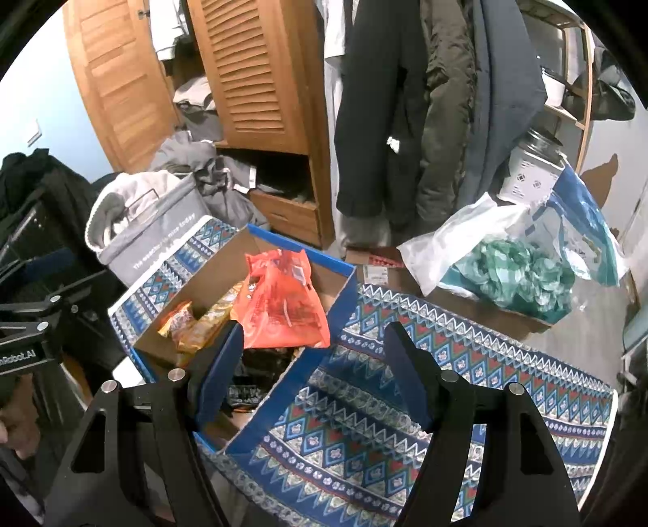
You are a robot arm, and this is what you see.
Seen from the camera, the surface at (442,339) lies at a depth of 35 cm.
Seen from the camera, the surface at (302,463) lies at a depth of 26 cm.
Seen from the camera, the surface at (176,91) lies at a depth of 86 cm.
